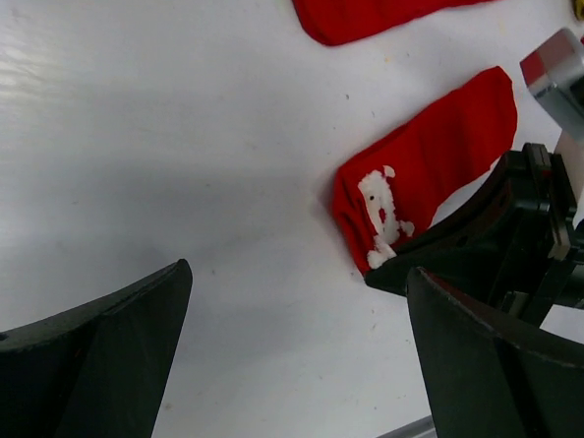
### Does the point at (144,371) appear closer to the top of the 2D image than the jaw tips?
no

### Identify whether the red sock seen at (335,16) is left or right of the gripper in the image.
right

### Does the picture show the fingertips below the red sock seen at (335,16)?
yes

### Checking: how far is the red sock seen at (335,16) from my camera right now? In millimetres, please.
228

